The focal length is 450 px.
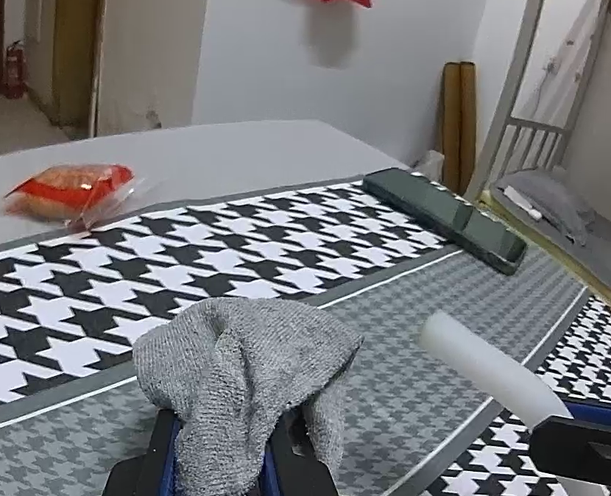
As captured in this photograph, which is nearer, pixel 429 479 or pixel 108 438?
pixel 108 438

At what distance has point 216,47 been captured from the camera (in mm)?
1238

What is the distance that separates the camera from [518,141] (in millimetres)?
1504

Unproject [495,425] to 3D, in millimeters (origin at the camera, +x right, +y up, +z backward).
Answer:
(106, -90, -215)

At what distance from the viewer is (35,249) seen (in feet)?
0.793

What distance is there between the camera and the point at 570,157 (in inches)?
76.55

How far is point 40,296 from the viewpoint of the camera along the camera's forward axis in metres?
0.209

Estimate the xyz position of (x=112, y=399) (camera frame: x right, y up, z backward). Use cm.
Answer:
(-8.0, -6.3, -17.1)

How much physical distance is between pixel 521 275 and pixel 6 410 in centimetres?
39.3

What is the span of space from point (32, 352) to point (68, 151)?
250 mm

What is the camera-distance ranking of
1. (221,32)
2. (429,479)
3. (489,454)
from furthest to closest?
(221,32) → (489,454) → (429,479)

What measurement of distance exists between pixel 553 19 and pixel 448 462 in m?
2.385

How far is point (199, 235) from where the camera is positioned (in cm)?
29.3

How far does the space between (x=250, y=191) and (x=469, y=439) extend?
9.93 inches

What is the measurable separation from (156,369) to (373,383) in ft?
0.439

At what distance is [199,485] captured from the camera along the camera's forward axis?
8.4 cm

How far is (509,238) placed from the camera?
406mm

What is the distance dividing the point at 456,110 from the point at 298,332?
92.02 inches

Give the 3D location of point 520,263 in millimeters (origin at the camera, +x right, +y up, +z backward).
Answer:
(200, -9, -386)

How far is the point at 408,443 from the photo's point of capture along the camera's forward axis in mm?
193

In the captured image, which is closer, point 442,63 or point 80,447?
point 80,447

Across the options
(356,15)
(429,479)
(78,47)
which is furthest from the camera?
(78,47)

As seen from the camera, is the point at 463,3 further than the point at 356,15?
Yes
